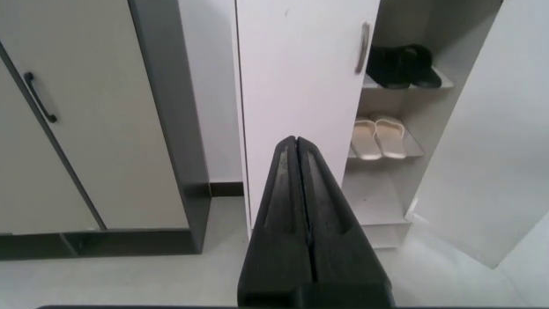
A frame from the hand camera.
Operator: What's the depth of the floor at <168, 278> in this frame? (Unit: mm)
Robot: Roughly 858 millimetres
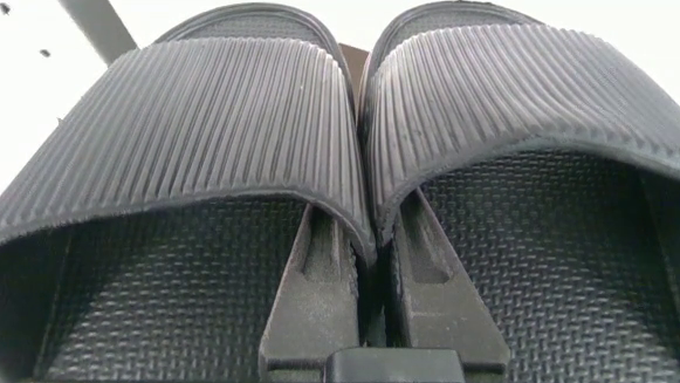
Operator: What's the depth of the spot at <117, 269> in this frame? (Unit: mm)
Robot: Roughly 99 millimetres
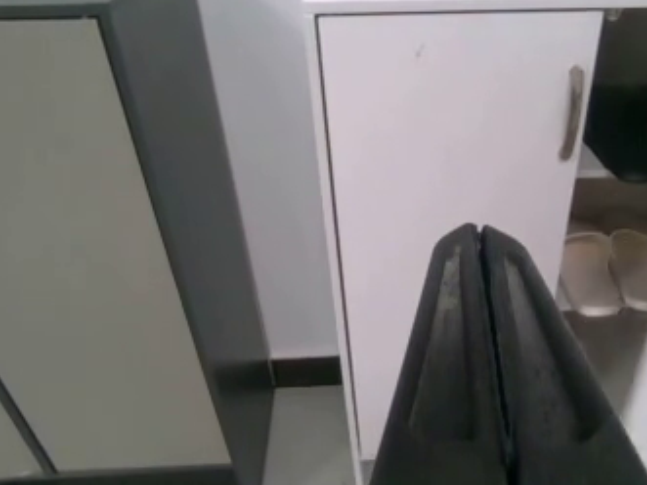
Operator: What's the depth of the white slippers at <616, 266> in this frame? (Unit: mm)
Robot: Roughly 829 millimetres
